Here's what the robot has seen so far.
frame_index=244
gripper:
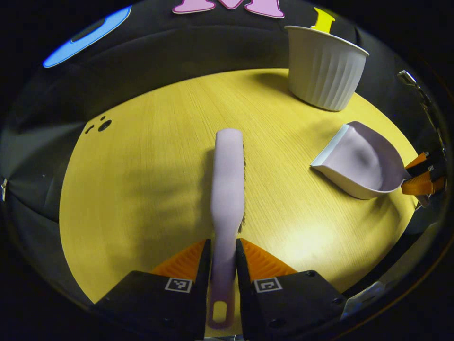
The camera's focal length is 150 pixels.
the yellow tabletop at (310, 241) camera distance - 0.137 m
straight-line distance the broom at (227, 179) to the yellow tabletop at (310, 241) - 0.128 m
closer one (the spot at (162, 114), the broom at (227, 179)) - the broom at (227, 179)
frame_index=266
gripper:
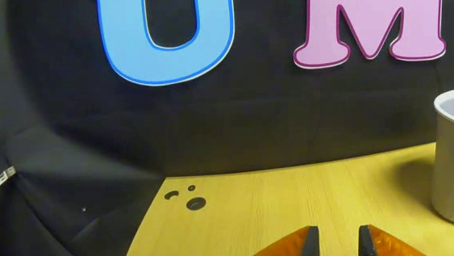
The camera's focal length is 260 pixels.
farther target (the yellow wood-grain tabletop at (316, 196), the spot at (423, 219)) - the yellow wood-grain tabletop at (316, 196)
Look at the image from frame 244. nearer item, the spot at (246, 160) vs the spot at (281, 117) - the spot at (246, 160)
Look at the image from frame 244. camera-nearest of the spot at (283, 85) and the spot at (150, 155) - the spot at (150, 155)
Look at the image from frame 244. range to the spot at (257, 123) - 0.242 m
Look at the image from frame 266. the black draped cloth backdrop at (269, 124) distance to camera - 0.542 m
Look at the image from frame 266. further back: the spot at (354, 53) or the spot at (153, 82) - the spot at (153, 82)
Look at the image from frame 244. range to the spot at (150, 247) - 0.143 m
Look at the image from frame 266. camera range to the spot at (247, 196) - 0.563 m
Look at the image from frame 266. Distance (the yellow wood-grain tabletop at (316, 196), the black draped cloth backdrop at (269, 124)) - 0.200 m
